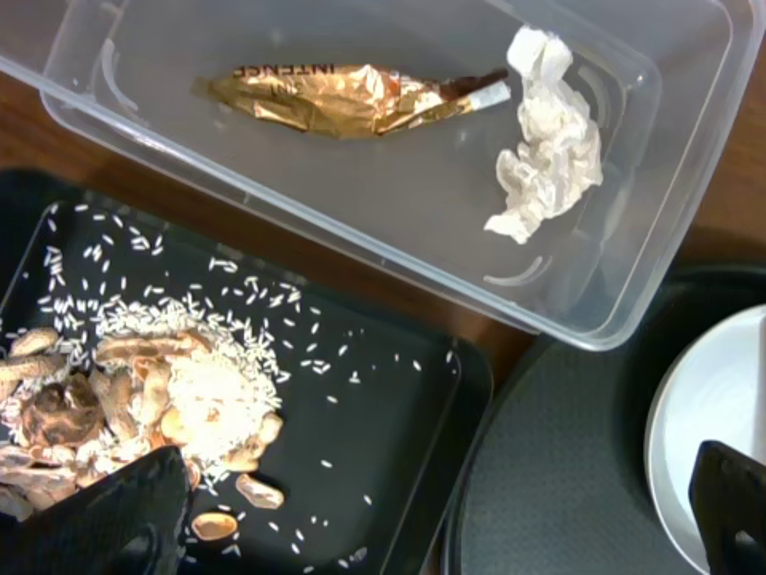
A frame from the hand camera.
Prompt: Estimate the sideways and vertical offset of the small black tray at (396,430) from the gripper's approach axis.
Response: Shift 2.9 centimeters left and 14.2 centimeters down.

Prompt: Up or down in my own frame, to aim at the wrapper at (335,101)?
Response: Up, in its own frame.

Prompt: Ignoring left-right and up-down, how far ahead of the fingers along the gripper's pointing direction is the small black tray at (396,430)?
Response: Approx. 17.2 centimeters.

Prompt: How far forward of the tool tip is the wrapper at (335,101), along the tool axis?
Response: Estimated 22.5 centimeters.

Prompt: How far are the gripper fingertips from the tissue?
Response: 21.6 centimeters from the fingertips.

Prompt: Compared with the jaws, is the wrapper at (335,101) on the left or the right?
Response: Left, as far as I can tell.

